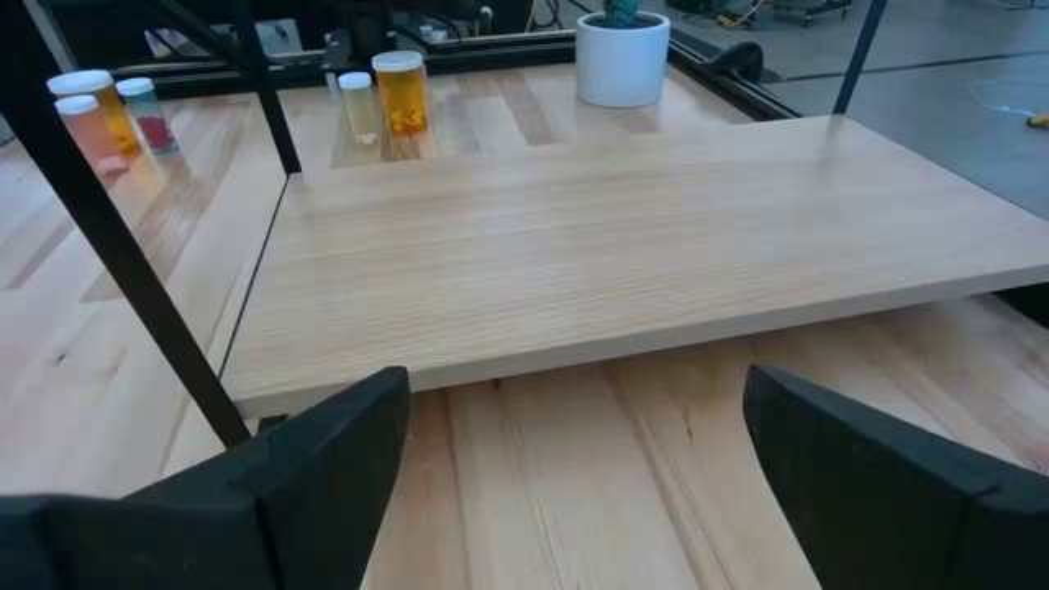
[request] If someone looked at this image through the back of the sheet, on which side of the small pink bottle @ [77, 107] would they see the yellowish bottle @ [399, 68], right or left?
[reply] Left.
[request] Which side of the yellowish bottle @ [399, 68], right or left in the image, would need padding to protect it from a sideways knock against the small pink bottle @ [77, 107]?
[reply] Left.
